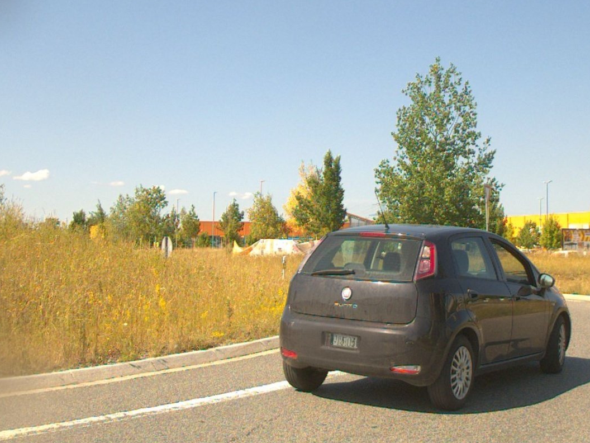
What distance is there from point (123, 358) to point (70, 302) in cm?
287

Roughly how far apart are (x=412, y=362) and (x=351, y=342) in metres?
0.50

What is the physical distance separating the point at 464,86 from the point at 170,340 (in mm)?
41191

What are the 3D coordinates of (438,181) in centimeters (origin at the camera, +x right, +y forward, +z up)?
(776, 4863, 205)

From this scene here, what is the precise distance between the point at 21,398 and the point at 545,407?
4427mm

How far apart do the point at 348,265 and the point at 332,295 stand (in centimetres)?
38

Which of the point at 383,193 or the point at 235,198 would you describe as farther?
the point at 235,198

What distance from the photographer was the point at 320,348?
718cm

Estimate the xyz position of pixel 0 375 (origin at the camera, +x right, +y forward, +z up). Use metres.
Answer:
(-2.74, 8.43, -1.36)

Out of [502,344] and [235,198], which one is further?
[235,198]

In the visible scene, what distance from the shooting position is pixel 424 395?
692 cm

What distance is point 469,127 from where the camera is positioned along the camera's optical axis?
50217 millimetres

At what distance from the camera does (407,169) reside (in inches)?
1945

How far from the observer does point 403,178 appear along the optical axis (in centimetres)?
4855

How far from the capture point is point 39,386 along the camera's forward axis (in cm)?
822

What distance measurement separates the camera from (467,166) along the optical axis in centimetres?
4949

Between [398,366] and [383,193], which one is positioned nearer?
[398,366]

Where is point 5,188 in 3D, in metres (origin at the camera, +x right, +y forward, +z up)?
(-5.26, 16.47, 0.57)

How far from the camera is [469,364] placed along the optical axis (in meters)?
7.51

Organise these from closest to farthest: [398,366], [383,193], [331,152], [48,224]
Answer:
[398,366] → [48,224] → [383,193] → [331,152]

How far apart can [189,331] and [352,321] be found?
4.16 meters

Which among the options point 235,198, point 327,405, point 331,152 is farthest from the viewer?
point 235,198

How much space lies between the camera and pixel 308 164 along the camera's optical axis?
244 feet
